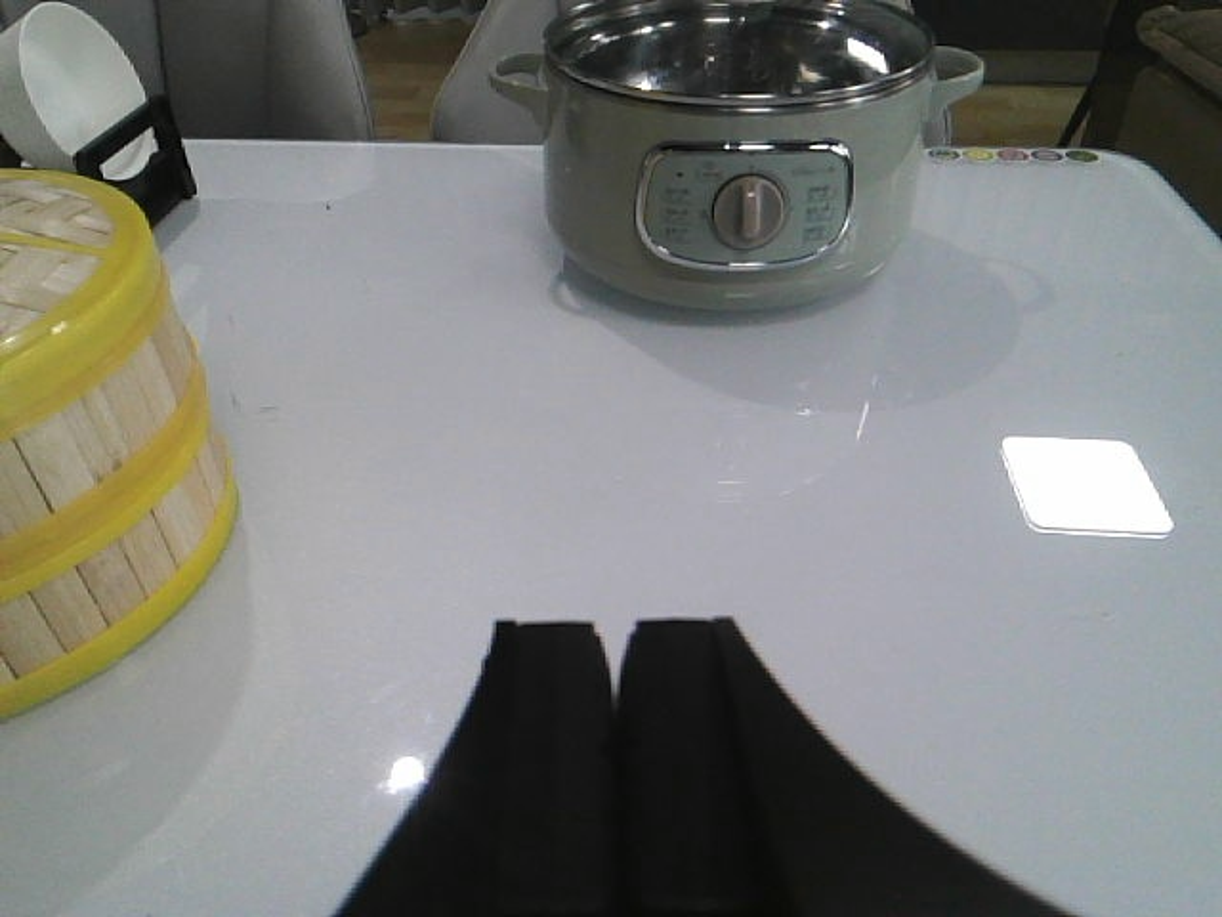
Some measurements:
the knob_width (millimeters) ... 40
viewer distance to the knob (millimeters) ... 519
